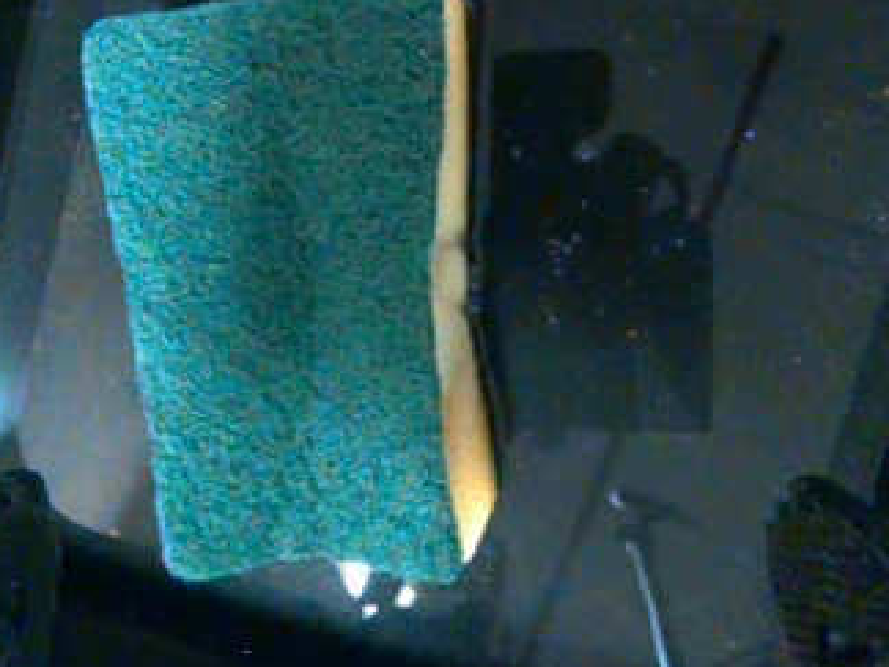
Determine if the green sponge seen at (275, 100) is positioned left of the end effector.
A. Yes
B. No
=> A
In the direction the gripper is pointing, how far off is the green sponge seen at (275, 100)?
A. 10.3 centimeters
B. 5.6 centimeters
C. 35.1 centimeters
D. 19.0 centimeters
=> B
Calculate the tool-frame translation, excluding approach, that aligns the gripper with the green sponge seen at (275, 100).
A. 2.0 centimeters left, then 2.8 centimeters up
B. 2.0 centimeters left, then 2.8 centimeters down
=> A
